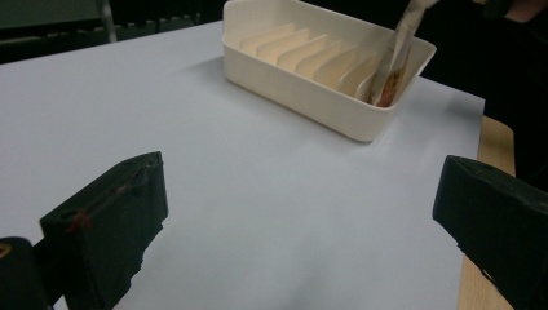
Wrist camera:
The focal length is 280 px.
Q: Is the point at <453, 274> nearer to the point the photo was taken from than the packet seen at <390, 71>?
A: Yes
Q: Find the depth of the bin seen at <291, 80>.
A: About 0.308 m
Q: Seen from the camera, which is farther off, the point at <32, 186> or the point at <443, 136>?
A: The point at <443, 136>
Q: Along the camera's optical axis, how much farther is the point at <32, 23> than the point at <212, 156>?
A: About 1.055 m
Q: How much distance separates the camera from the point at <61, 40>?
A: About 1.730 m
